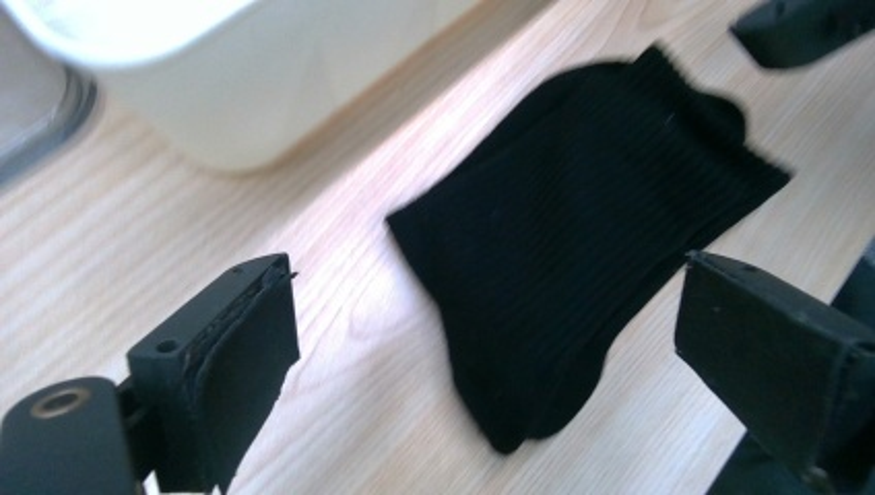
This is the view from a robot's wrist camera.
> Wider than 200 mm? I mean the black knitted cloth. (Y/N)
N
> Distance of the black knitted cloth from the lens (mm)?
It's 186 mm away.
